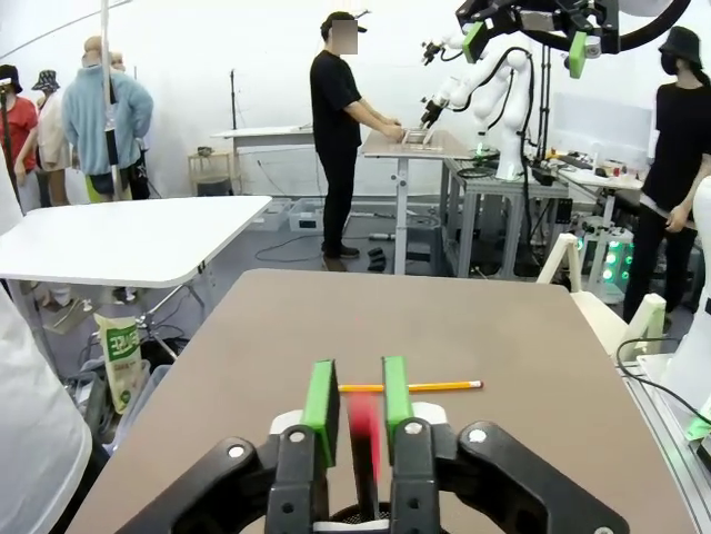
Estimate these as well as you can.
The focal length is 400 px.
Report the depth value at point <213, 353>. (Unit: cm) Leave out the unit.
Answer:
51.6
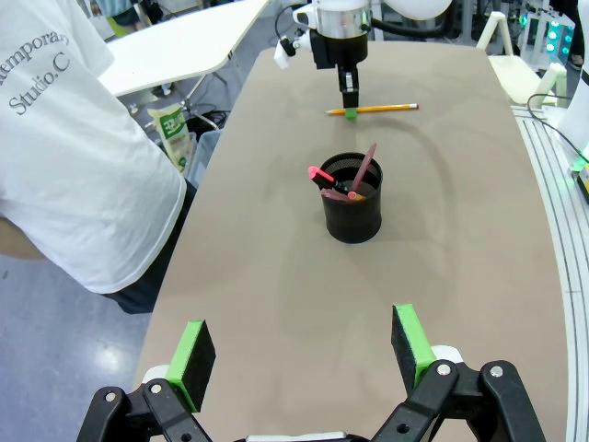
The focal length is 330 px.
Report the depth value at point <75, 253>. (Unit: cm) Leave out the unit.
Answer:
53.1
